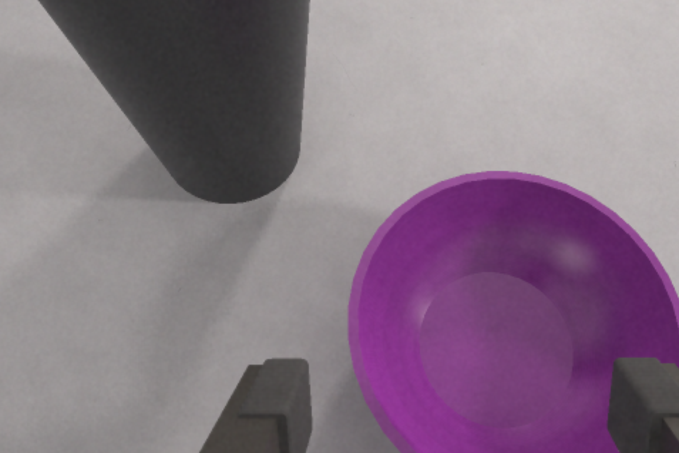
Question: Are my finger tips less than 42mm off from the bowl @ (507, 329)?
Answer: No.

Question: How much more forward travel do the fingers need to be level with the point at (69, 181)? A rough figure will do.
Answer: 8cm.

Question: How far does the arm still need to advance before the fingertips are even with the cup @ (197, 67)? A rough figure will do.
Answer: 2cm.

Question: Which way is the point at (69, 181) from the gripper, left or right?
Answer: Left.

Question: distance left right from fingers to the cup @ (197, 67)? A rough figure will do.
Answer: 6cm to the left.

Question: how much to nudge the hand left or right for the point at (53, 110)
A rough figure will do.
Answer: 15cm to the left.

